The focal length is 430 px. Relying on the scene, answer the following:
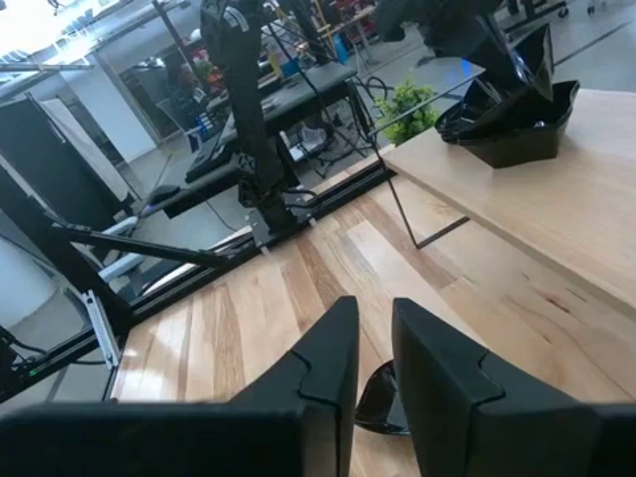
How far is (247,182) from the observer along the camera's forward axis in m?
0.77

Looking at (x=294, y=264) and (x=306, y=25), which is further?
(x=306, y=25)

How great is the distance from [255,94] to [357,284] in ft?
1.07

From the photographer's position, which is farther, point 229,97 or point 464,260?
point 229,97

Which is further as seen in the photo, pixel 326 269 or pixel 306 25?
pixel 306 25

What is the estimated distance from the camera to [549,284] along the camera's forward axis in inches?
17.13

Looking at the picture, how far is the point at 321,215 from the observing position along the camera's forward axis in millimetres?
833

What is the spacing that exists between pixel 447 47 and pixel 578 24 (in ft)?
12.55

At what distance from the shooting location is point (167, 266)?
93.9 centimetres

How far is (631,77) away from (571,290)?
8.055ft

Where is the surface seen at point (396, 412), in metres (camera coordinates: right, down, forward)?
(0.069, 0.152, 0.368)

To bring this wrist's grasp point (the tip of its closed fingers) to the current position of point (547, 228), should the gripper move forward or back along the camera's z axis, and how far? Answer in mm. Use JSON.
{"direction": "forward", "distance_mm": 173}

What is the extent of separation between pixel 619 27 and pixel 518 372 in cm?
377.8

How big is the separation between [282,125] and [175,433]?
1.19m

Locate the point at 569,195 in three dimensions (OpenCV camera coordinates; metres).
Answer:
(0.182, -0.031, 0.300)

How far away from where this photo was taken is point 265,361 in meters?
0.55

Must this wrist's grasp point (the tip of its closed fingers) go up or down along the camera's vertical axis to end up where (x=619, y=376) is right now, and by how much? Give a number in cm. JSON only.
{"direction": "down", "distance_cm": 9.1}

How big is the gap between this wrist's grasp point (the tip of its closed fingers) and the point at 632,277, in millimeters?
188

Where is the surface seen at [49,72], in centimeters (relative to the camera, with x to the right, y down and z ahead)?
(-236.0, -146.6, 380.7)

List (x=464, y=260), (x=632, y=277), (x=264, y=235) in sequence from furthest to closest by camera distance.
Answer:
(x=264, y=235)
(x=464, y=260)
(x=632, y=277)

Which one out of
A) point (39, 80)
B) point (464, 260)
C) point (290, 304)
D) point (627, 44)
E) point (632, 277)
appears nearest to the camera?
point (632, 277)

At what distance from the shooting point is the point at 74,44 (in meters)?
3.82

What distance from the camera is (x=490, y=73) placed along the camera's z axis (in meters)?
0.36

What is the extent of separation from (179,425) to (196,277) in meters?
0.83

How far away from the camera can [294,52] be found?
57.97 inches

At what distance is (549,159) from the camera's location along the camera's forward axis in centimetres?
35.0

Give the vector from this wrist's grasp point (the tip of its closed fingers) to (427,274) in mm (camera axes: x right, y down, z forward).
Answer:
(126, 28, 432)
